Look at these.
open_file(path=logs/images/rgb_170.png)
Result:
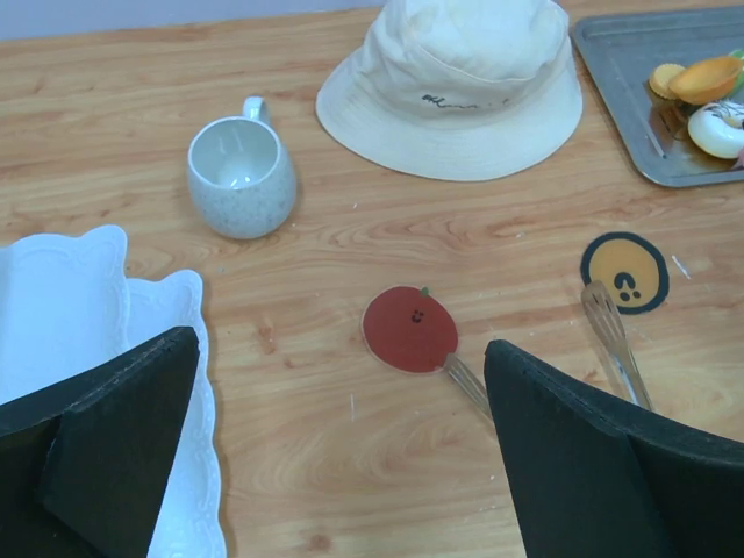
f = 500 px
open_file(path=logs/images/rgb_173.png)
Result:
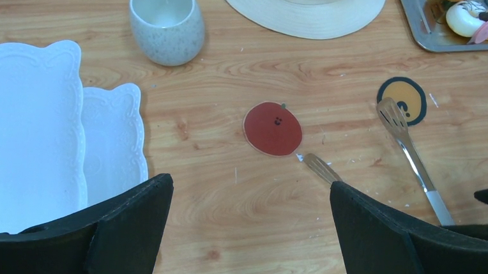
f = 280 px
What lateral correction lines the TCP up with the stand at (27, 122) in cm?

Left 26.3 centimetres

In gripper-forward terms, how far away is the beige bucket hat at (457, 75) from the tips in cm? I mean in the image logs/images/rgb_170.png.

About 35.4 centimetres

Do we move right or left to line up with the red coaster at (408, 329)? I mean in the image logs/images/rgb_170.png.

Right

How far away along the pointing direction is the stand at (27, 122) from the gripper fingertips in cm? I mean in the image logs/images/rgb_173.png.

About 14.2 centimetres

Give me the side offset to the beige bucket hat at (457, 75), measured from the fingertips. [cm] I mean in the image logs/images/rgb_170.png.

Right 9.8 centimetres

